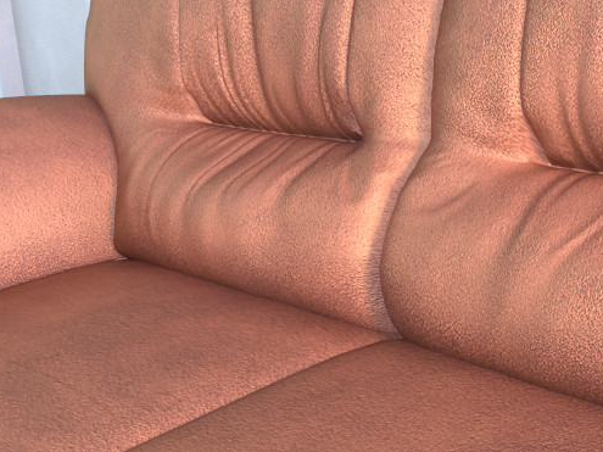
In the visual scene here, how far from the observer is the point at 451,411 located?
2.98ft

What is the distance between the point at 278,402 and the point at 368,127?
1.11 ft

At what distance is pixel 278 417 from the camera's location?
93cm

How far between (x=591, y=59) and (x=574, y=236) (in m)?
0.16

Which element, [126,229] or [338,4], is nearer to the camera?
[338,4]

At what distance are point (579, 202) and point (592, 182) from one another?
0.04 meters

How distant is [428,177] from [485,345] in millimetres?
181

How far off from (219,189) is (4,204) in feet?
1.09

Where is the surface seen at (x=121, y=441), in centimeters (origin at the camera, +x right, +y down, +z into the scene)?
(-15, 18, 93)

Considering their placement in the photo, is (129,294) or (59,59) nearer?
(129,294)

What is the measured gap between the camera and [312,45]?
1.21 meters

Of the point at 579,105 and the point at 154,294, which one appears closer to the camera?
the point at 579,105

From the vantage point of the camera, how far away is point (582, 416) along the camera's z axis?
886 mm

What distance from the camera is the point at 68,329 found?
1165 mm

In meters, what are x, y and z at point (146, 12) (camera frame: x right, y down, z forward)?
(-0.21, -0.29, 1.44)

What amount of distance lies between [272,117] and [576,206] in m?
0.49

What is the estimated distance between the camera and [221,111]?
140 cm

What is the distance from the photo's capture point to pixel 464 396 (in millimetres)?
934

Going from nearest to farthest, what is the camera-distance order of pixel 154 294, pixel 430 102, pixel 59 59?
pixel 430 102 < pixel 154 294 < pixel 59 59

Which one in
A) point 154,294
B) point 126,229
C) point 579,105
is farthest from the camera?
point 126,229

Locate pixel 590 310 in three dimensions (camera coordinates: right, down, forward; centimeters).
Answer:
(23, 7, 87)

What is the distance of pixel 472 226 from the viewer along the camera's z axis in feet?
3.25

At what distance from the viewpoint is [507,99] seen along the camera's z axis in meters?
1.01
